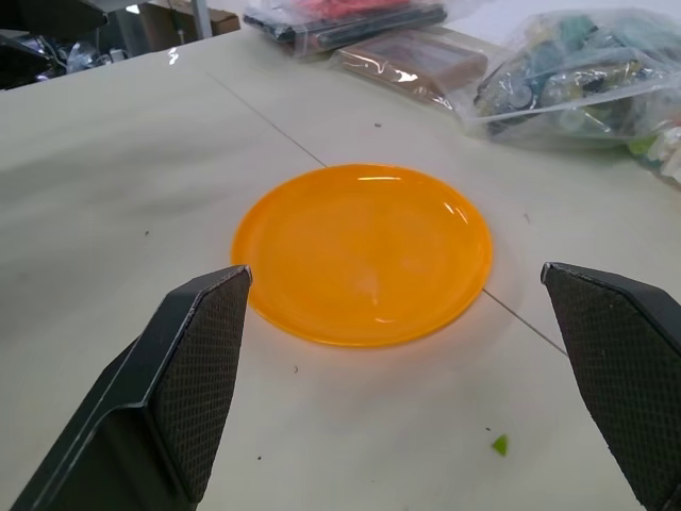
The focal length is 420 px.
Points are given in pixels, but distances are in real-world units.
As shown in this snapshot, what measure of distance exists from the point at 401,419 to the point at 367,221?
182 mm

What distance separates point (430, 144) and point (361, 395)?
0.322m

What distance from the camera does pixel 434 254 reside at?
1.139ft

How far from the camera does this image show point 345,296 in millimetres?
320

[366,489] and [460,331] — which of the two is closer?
[366,489]

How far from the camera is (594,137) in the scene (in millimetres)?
429

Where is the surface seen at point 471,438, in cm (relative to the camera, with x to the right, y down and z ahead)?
(7.9, 10.5, 24.4)

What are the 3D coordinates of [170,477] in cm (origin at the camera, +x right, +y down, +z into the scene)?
(-2.5, 3.4, 6.5)

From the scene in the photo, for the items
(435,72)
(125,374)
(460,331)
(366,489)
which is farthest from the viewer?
(435,72)

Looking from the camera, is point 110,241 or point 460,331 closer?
point 460,331

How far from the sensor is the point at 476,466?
0.232 metres

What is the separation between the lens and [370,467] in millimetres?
234

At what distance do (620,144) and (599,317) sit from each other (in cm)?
43.2

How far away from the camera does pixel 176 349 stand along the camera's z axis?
0.065 metres

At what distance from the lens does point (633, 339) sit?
0.233 feet

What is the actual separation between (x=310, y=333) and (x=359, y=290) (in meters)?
0.058

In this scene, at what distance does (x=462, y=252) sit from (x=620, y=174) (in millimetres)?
220

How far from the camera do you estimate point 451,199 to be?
38.1 cm

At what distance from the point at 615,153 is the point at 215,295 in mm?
506

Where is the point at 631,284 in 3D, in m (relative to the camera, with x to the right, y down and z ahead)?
(0.054, 0.005, 0.078)

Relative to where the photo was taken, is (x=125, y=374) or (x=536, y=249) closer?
(x=125, y=374)

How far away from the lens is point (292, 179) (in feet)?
1.328

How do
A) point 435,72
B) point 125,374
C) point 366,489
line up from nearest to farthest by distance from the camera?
point 125,374
point 366,489
point 435,72
